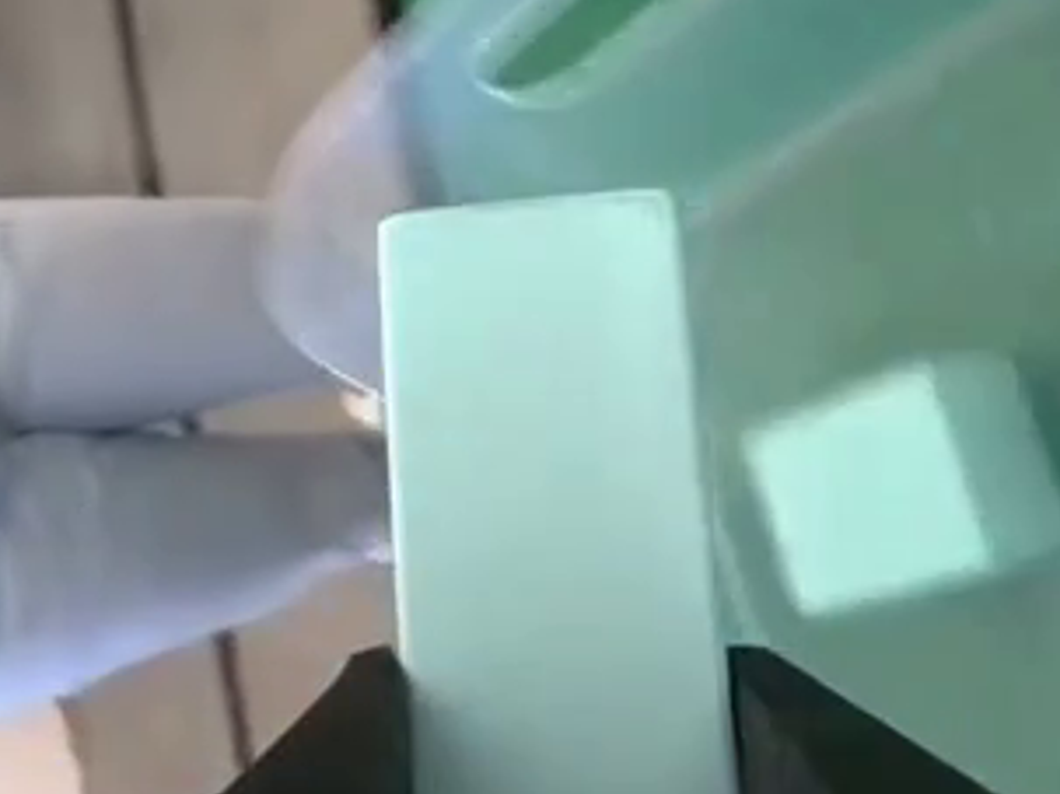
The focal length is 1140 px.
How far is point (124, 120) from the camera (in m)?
2.111
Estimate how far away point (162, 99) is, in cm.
200.0
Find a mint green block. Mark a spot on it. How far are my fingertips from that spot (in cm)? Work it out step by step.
Where the fingertips would meet: at (549, 699), depth ≈ 10.9 cm
Mint green block: at (554, 554), depth ≈ 9.6 cm
Ahead = object depth - fingertip depth = 9.6 - 10.9 = -1.3 cm
Right of the fingertips ≈ -0.1 cm
Down from the fingertips ≈ -1.4 cm
Distance = √(ahead² + right² + down²) = √((-1.3)² + (-0.1)² + (-1.4)²) = 1.9 cm
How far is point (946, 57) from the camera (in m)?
0.169
